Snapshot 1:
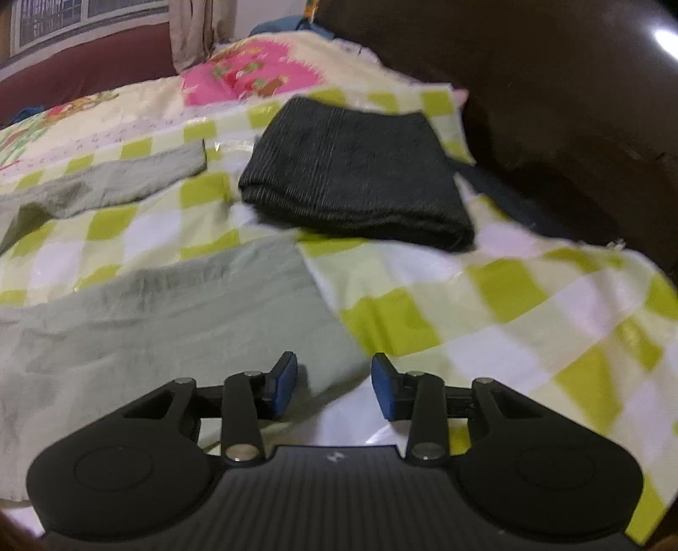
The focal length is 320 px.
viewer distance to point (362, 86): 20.0 inches
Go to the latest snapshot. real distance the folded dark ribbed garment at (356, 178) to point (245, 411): 9.9 inches
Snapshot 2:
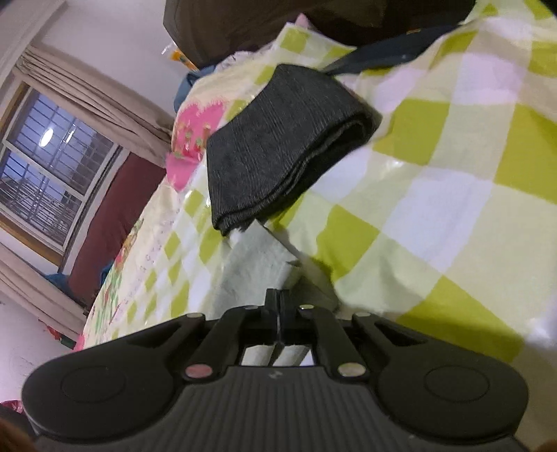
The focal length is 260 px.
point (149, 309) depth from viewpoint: 18.8 inches
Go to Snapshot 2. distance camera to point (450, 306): 3.9 inches
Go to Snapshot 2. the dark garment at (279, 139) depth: 11.6 inches
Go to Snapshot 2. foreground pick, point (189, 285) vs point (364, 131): point (364, 131)
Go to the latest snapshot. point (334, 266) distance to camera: 7.1 inches
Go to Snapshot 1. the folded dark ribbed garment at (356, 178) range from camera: 11.1 inches
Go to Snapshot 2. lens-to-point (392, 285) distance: 5.3 inches
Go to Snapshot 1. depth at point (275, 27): 32.8 inches
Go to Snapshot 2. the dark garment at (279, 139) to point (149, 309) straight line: 16.5 inches
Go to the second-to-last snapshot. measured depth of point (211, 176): 12.3 inches
